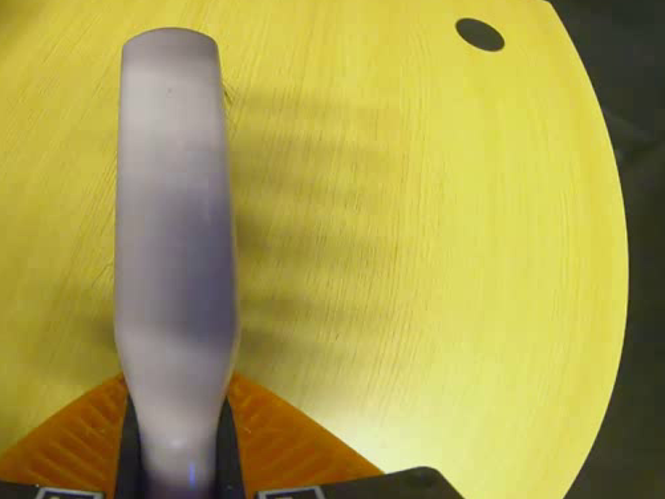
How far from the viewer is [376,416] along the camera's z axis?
0.716 feet

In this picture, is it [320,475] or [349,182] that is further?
[349,182]

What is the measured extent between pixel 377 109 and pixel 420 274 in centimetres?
12.4

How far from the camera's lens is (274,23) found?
28.6 cm

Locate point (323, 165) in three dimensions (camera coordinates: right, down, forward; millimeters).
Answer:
(-4, -57, 254)

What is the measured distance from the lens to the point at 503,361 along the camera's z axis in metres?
0.240

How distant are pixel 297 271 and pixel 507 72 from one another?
25.8 centimetres

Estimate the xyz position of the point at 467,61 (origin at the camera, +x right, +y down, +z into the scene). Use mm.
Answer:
(124, -161, 304)

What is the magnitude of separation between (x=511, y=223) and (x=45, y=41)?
39.1 cm

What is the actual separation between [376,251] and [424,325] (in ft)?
0.182

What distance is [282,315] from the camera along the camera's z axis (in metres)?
0.225

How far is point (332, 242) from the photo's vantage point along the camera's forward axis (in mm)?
241

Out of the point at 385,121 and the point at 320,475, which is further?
the point at 385,121

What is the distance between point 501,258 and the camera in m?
0.257

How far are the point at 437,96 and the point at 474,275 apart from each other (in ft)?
0.467

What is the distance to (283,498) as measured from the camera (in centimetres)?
7.6

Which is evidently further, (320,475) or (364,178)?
(364,178)

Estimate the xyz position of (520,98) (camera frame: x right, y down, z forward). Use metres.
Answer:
(0.164, -0.125, 0.302)

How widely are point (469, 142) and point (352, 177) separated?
9.4cm

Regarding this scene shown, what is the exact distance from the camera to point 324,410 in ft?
0.702

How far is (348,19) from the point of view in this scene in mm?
299
